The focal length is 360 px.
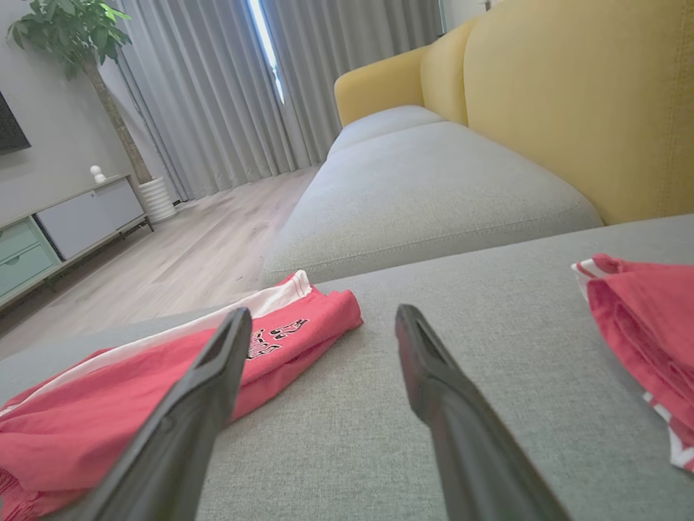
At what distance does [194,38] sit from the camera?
331.1 cm

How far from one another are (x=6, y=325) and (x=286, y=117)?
2813 mm

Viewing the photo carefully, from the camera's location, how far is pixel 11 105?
2.251 m

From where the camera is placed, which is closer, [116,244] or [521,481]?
[521,481]

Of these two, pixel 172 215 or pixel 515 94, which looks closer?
pixel 515 94

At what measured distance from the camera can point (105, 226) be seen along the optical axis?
2.431 metres

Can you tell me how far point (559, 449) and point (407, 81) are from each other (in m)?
2.703

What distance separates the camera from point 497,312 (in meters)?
0.286

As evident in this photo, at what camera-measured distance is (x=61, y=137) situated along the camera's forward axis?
2.577 meters

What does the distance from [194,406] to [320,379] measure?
19.6cm

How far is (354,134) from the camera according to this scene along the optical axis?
1937 mm

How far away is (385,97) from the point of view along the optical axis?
259.8 centimetres

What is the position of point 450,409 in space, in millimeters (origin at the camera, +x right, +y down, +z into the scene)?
(22, 32, 75)

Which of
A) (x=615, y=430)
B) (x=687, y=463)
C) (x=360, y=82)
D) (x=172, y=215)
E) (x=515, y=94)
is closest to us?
(x=687, y=463)

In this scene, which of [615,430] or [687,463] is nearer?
[687,463]

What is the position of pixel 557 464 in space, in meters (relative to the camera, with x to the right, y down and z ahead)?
(0.102, 0.099, 0.170)

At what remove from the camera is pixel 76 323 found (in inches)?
60.86

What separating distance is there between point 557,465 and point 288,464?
0.141 meters

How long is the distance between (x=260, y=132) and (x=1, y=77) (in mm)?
2012

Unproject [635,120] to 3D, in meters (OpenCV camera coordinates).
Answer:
(0.372, -0.181, 0.491)

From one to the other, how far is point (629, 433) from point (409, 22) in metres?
3.678

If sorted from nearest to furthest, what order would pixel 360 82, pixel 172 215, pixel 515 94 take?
pixel 515 94 < pixel 360 82 < pixel 172 215

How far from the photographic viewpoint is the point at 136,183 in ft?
9.448
